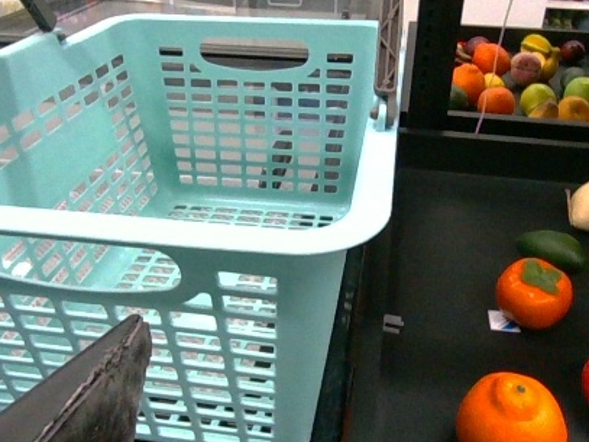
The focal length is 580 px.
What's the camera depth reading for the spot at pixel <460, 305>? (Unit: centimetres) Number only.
69.3
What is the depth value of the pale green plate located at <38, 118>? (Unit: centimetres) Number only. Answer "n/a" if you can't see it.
n/a
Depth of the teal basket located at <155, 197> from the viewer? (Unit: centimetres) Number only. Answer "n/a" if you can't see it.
60.2
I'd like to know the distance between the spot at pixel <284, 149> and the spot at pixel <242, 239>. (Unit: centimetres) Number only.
37.1
